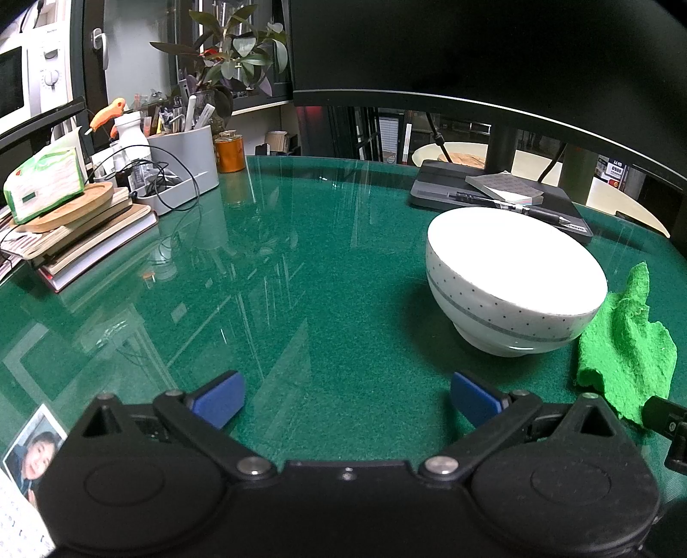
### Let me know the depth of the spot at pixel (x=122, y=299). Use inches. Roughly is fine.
8 inches

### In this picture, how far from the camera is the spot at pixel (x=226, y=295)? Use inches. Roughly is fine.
8 inches

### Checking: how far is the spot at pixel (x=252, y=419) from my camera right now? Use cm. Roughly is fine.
14 centimetres

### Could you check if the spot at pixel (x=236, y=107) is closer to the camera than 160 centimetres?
yes

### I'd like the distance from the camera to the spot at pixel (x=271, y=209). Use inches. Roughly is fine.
13 inches

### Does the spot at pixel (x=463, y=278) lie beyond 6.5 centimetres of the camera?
yes

